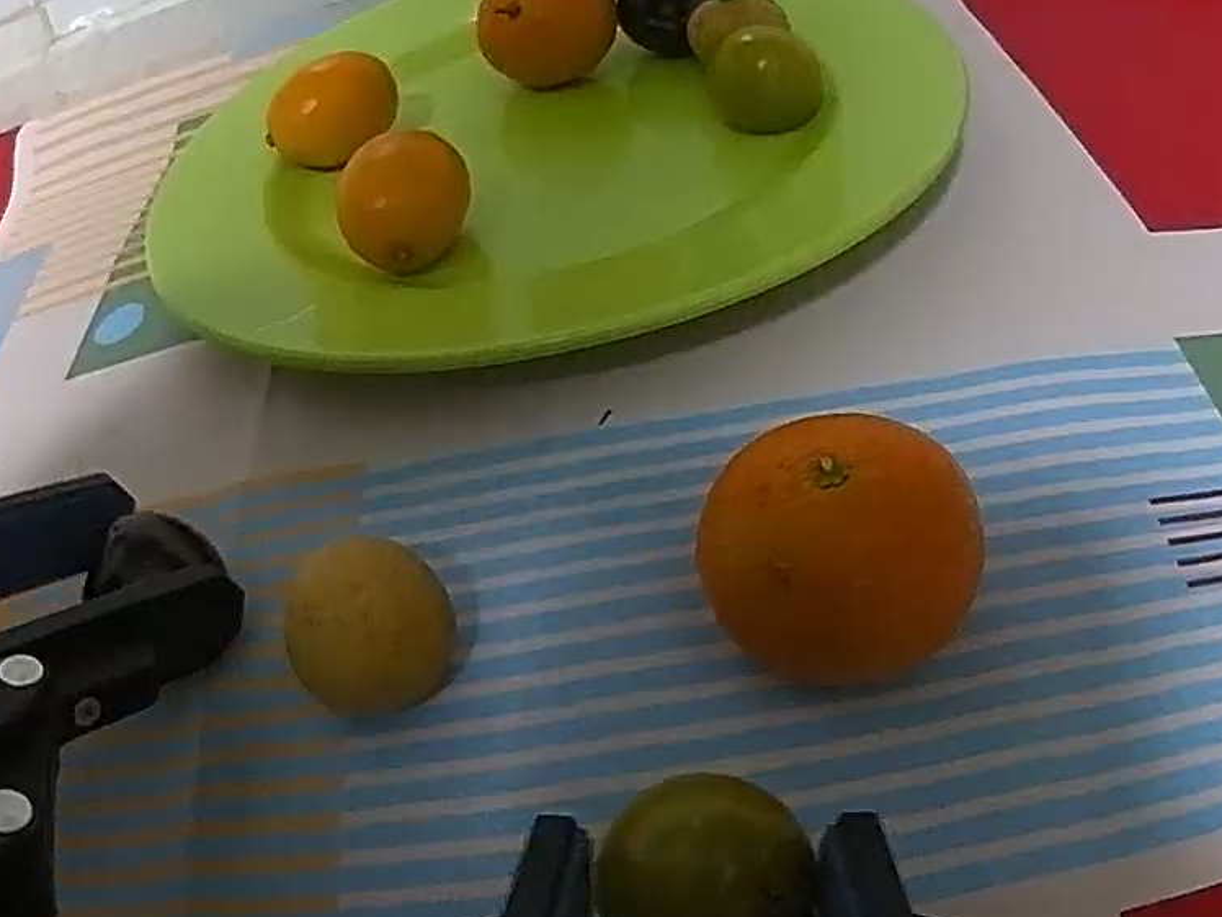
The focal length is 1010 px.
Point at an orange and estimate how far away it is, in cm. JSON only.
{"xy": [838, 536], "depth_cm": 13.3}
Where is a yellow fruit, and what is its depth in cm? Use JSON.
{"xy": [366, 618], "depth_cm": 14.3}
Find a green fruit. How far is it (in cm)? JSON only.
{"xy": [703, 876], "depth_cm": 11.3}
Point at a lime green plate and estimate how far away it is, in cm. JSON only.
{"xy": [621, 213], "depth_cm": 22.6}
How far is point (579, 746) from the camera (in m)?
0.152
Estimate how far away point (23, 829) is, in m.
0.094
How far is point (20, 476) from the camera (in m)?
0.206
